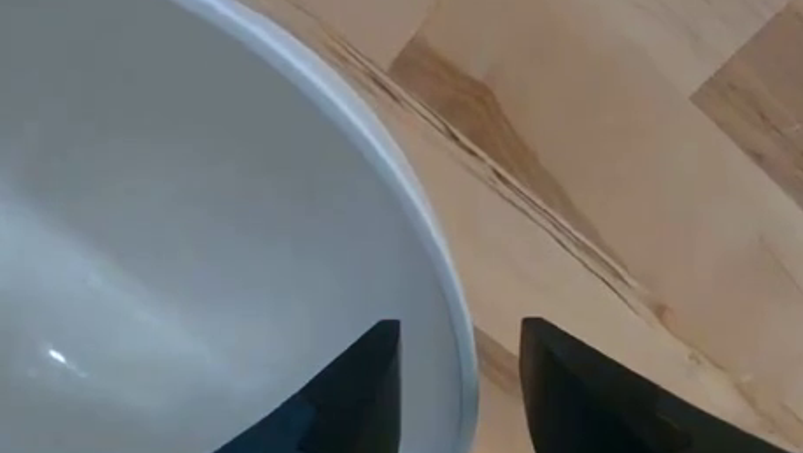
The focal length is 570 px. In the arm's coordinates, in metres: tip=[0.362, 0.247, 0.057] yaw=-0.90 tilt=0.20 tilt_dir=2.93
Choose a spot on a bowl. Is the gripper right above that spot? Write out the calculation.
Bowl: pixel (106, 262)
Going straight down, the gripper lands at: (469, 341)
Error right in the picture ≈ -0.099 m
Error up in the picture ≈ -0.009 m (measured parallel to the ground, though from here the point appears above the landing spot)
Picture right, in the arm's axes = (cos(yaw), sin(yaw)) = (cos(-0.90), sin(-0.90)) = (0.622, -0.783)
Picture up, in the arm's axes = (-sin(yaw), cos(yaw)) = (0.783, 0.622)
Move = error right * picture right + error up * picture up = -0.099 * (0.622, -0.783) + (-0.009) * (0.783, 0.622) = (-0.069, 0.072) m
Goal = tip + move = (0.362, 0.247) + (-0.069, 0.072) = (0.293, 0.319) m
Length of the move = sqrt((-0.069)^2 + 0.072^2) = 0.100 m
Lined up (within 0.02 m)? 0.100 >= 0.02, so no
